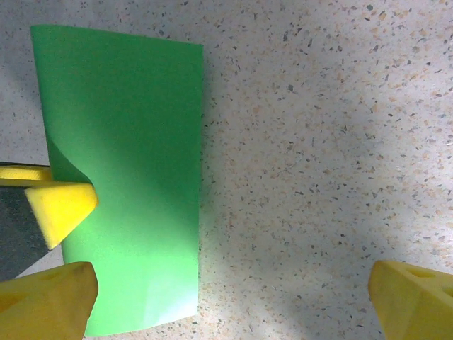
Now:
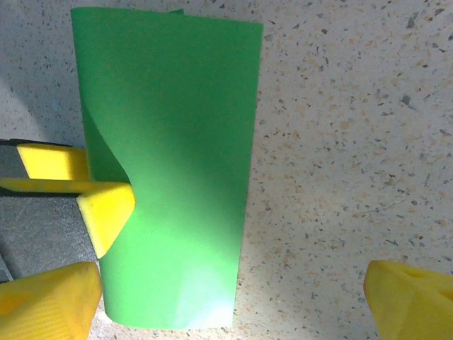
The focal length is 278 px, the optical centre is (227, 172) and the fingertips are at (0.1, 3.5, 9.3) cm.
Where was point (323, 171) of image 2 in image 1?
[247, 146]
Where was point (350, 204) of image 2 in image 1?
[268, 168]
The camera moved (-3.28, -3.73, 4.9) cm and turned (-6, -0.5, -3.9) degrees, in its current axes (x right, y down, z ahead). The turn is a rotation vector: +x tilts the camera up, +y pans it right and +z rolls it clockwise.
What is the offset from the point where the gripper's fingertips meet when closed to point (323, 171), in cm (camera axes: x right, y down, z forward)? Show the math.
In image 1: (247, 146)
Lens distortion: small
Without the rotation = (247, 146) rotated by (6, 0.5, 3.9) degrees = (253, 118)
Disparity in x = 253 - 323 = -70 px
Pixels from centre = 253 - 227 = 26 px
Depth = (focal length * move right - pixels from centre * move ahead) / disparity = (278 * (-3.28) - 26 * 4.9) / (-70) = (-911.84 - 127.4) / (-70) = -1039.24 / (-70) = 14.8 cm
Right of the camera = (x - centre x) * depth / focal length = (323 - 227) * 14.8 / 278 = 5.1 cm
Down from the camera = (y - centre y) * depth / focal length = (171 - 172) * 14.8 / 278 = -0.1 cm
From the fingertips = (right, down, depth) - fingertips = (5.1, -0.1, 14.8) - (0.1, 3.5, 9.3) = (5.0, -3.6, 5.5) cm
Between the fingers? no
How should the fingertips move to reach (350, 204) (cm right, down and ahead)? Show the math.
In image 1: (268, 168)
Lens distortion: small
Without the rotation = (268, 168) rotated by (6, 0.5, 3.9) degrees = (272, 142)
Disparity in x = 272 - 350 = -78 px
Pixels from centre = 272 - 227 = 45 px
Depth = (focal length * move right - pixels from centre * move ahead) / disparity = (278 * (-3.28) - 45 * 4.9) / (-78) = (-911.84 - 220.5) / (-78) = -1132.34 / (-78) = 14.5 cm
Right of the camera = (x - centre x) * depth / focal length = (350 - 227) * 14.5 / 278 = 6.4 cm
Down from the camera = (y - centre y) * depth / focal length = (204 - 172) * 14.5 / 278 = 1.7 cm
From the fingertips = (right, down, depth) - fingertips = (6.4, 1.7, 14.5) - (0.1, 3.5, 9.3) = (6.3, -1.8, 5.2) cm
Between the fingers? no
